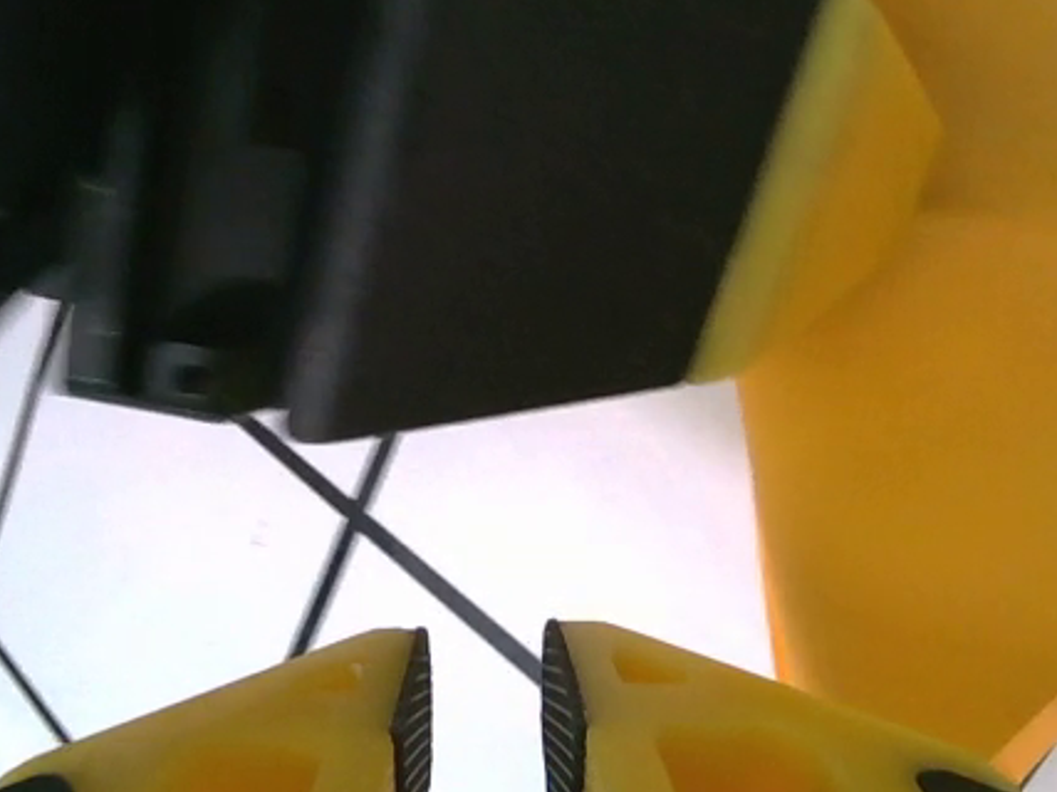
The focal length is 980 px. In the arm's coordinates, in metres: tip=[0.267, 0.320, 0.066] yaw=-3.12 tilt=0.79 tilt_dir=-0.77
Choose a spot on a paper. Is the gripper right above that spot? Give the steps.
Paper: at (1013, 384)
Going straight down, the gripper lands at: (708, 578)
Error right in the picture: about 0.040 m
Error up in the picture: about 0.027 m
Picture right, in the arm's axes = (cos(yaw), sin(yaw)) = (cos(-3.12), sin(-3.12)) = (-1.000, -0.022)
Picture up, in the arm's axes = (-sin(yaw), cos(yaw)) = (0.022, -1.000)
Move = error right * picture right + error up * picture up = 0.040 * (-1.000, -0.022) + 0.027 * (0.022, -1.000) = (-0.039, -0.028) m
New position = tip + move = (0.267, 0.320) + (-0.039, -0.028) = (0.228, 0.292) m
Length of the move = sqrt((-0.039)^2 + (-0.028)^2) = 0.048 m
Lined up (within 0.02 m)? 0.048 >= 0.02, so no
